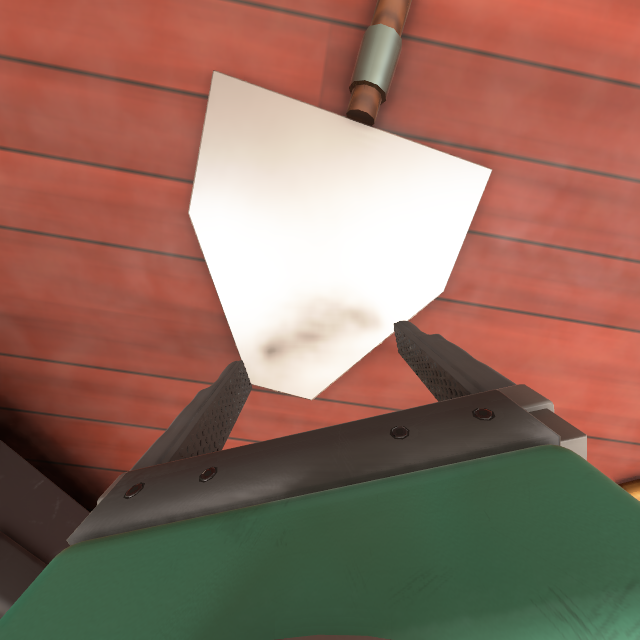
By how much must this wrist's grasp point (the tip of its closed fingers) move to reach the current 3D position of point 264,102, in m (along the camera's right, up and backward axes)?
(-0.041, 0.184, 0.000)

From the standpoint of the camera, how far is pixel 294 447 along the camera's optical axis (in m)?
0.07

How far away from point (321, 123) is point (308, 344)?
0.17 m

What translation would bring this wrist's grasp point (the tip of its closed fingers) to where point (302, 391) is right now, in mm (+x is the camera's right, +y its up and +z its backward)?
(-17, -40, -50)

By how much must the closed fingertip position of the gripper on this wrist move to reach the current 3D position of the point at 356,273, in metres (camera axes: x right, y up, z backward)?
(0.030, 0.065, -0.027)

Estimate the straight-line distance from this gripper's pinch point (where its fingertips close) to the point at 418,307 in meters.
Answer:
0.10

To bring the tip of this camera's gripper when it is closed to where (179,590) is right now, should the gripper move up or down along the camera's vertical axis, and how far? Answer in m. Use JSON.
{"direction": "down", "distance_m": 0.018}

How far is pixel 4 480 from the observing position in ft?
0.69

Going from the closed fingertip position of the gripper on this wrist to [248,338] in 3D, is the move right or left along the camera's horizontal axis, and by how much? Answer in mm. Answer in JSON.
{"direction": "left", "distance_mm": 63}

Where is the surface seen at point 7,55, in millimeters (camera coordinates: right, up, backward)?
(-227, 192, -184)

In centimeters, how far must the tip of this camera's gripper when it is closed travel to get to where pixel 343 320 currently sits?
4.9

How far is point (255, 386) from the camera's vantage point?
0.825 ft

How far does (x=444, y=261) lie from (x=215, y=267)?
0.622 ft

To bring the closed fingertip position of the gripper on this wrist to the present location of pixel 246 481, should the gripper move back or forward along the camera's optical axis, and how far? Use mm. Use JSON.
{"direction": "back", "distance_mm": 123}

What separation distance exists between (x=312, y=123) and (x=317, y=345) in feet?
0.56

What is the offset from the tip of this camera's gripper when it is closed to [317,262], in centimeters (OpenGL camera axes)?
(-0.2, 7.4, -2.5)

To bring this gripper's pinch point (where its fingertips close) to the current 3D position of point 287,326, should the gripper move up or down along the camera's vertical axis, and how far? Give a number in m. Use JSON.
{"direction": "up", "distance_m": 0.021}

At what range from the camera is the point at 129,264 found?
221 mm

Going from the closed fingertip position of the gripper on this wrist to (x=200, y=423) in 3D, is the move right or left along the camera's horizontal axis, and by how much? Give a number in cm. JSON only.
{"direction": "left", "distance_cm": 5.5}

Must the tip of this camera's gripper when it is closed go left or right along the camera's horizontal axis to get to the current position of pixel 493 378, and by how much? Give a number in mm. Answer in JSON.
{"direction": "right", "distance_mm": 62}
